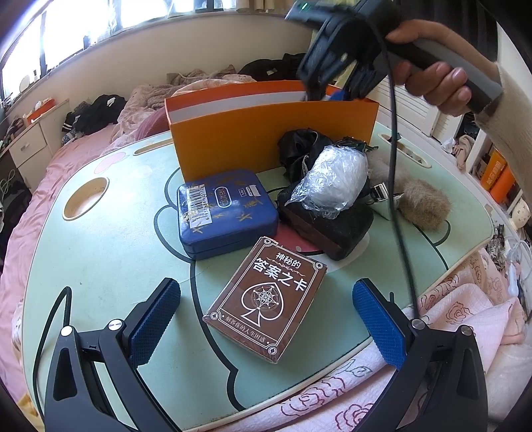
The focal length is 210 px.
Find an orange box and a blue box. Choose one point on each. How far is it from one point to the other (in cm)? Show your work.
Orange box: at (231, 126), depth ≈ 15.2 cm
Blue box: at (224, 210), depth ≈ 14.0 cm
Offset across the image ≈ 7.0 cm
Depth offset = 15.2 - 14.0 = 1.2 cm
Distance = √(offset across the image² + depth offset²) = √(7.0² + 1.2²) = 7.1 cm
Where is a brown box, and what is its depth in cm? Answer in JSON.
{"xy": [263, 305], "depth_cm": 9.6}
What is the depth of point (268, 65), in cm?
102.6
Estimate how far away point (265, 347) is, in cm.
8.3
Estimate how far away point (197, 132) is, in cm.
14.2
